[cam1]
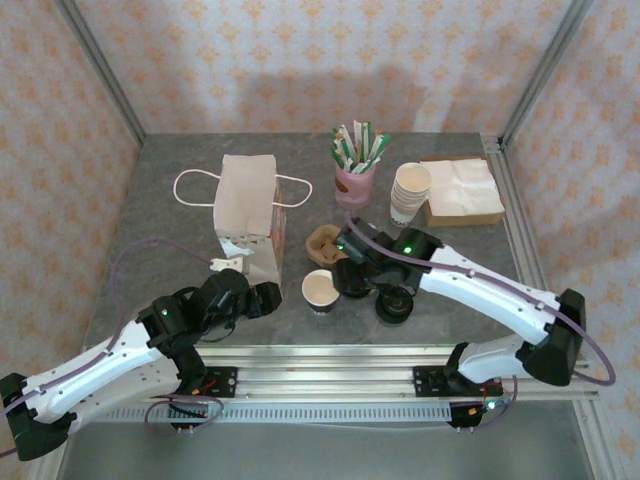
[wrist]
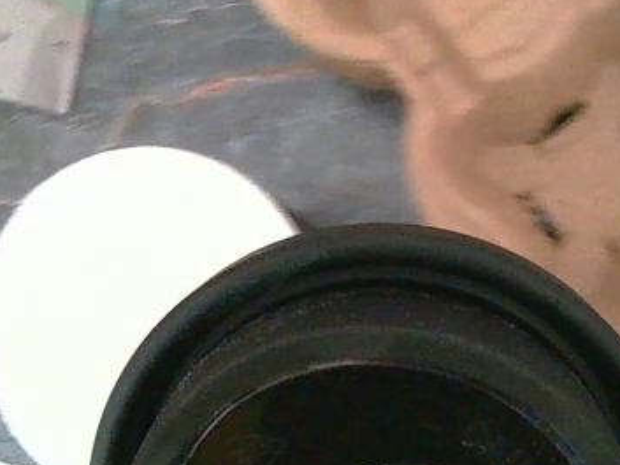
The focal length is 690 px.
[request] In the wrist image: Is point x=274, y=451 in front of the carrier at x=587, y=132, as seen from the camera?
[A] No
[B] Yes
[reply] B
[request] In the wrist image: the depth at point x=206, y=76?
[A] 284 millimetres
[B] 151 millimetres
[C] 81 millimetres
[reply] A
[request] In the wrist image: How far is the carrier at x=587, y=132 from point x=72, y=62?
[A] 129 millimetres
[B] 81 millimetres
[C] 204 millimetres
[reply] C
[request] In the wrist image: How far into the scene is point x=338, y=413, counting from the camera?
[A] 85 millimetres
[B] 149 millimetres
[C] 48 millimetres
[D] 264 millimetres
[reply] A
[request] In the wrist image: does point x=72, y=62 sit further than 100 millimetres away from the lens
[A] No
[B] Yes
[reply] B
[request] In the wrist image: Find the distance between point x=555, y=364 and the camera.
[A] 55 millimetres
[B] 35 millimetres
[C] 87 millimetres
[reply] C
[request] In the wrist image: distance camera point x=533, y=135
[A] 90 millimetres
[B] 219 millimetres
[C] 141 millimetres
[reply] B
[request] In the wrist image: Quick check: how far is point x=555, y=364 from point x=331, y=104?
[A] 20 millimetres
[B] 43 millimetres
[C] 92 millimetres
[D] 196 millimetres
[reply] D
